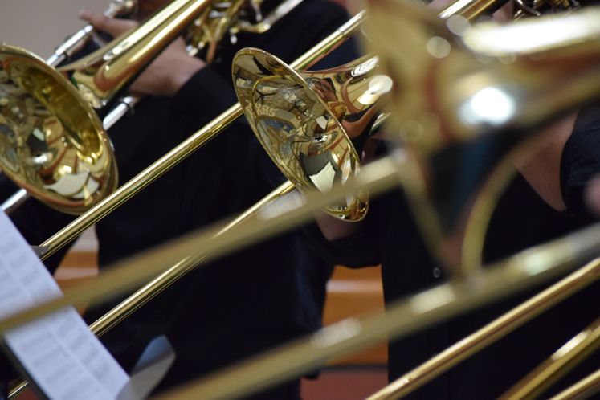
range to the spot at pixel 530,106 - 91.0 cm
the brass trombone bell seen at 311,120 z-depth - 141.5 cm
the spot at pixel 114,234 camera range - 194.8 cm
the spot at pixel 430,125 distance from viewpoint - 93.0 cm
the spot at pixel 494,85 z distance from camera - 92.9 cm
